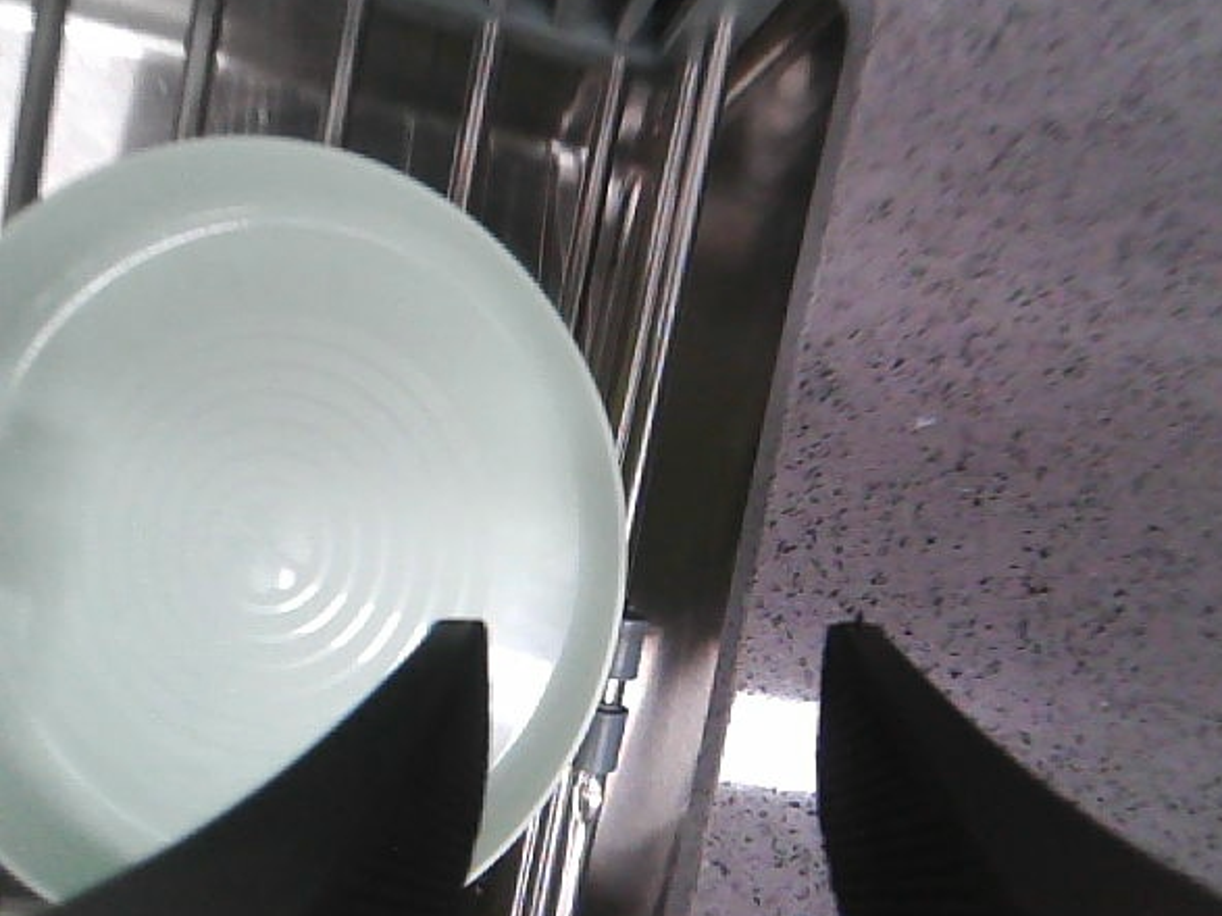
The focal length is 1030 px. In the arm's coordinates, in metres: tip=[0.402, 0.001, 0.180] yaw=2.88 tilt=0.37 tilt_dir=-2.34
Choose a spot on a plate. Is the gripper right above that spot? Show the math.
Plate: pixel (304, 429)
Spot straight below the gripper: (556, 547)
Error right in the image ≈ -0.059 m
Error up in the image ≈ 0.027 m
Image right, in the arm's axes = (cos(yaw), sin(yaw)) = (cos(2.88), sin(2.88)) = (-0.966, 0.259)
Image up, in the arm's axes = (-sin(yaw), cos(yaw)) = (-0.259, -0.966)
Move = error right * image right + error up * image up = -0.059 * (-0.966, 0.259) + 0.027 * (-0.259, -0.966) = (0.050, -0.041) m
Target = tip + move = (0.402, 0.001) + (0.050, -0.041) = (0.452, -0.040) m
Distance to move = sqrt(0.050^2 + (-0.041)^2) = 0.065 m
Lined up (within 0.02 m)? 0.065 >= 0.02, so no
